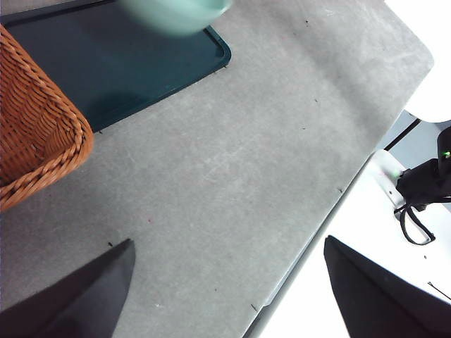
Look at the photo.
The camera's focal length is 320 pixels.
the wicker basket at (46, 135) separation from fingertips (cm): 25
